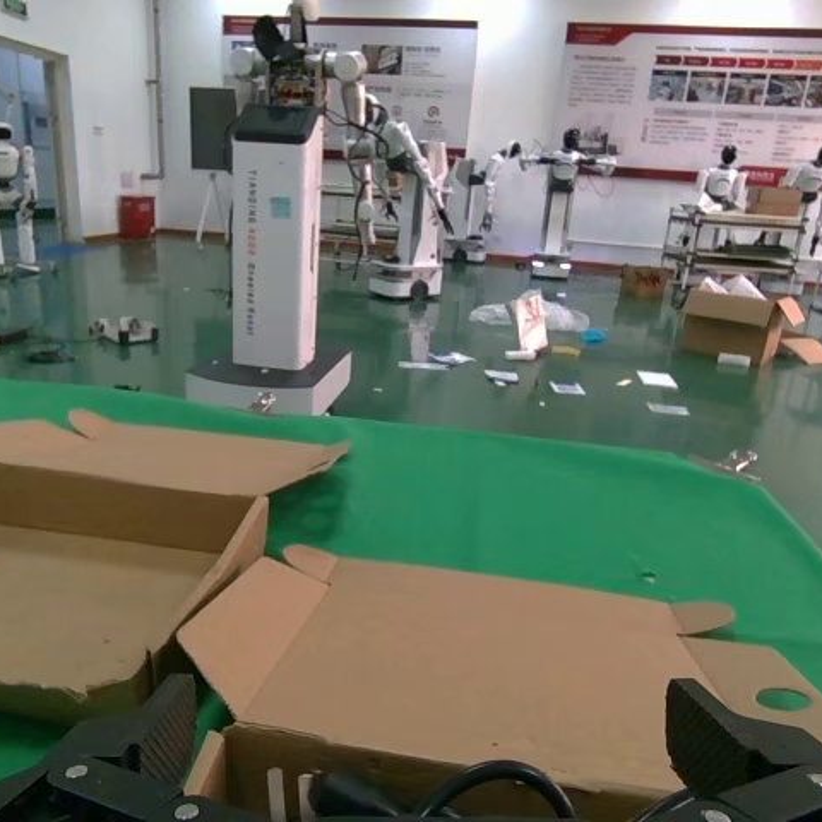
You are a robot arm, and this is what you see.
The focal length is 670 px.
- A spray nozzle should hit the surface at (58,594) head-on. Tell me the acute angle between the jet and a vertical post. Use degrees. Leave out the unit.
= 1
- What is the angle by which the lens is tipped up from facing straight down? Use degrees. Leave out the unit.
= 70
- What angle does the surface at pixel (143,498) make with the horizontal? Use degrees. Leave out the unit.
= 85
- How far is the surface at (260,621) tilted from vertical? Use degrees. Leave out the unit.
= 60
